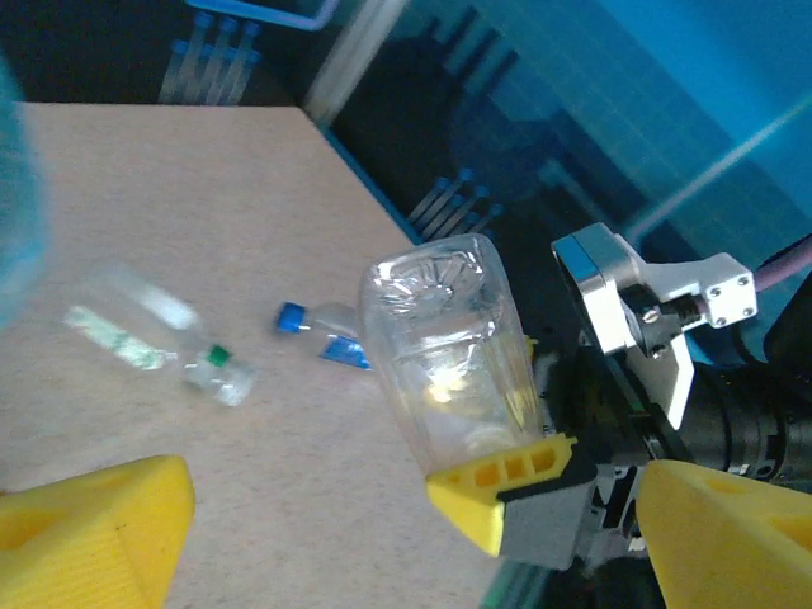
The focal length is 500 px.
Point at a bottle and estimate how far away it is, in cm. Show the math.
Position in the image: (325, 326)
Endpoints: (320, 356), (334, 302)
Apparent span = √((334 − 320)² + (356 − 302)²) = 56 px
Real span ≈ 6.1 cm
Distance = focal length × real span / apparent span = 500 × 6.1 / 56 = 54.5 cm
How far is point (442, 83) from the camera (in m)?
0.740
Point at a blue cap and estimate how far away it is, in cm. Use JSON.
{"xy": [292, 314], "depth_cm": 51.7}
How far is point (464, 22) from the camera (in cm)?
69.4
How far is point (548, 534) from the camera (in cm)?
19.7
